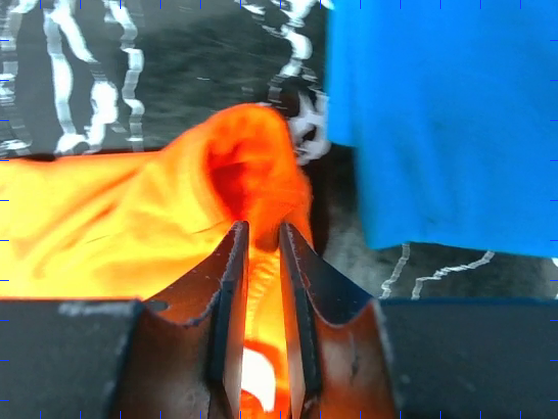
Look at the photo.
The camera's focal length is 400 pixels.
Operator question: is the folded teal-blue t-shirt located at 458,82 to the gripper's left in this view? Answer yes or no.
No.
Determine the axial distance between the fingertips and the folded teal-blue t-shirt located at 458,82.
2.0 centimeters.
